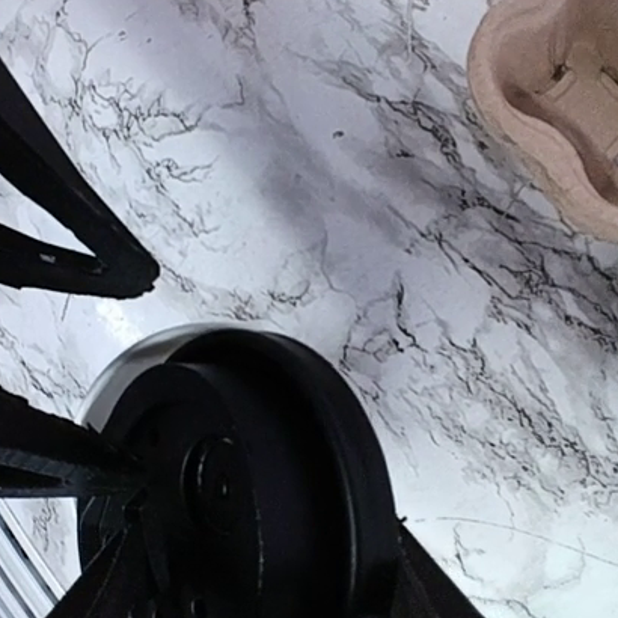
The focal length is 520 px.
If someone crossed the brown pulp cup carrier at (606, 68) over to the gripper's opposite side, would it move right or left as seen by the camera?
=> left
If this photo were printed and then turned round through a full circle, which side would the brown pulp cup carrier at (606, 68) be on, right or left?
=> right
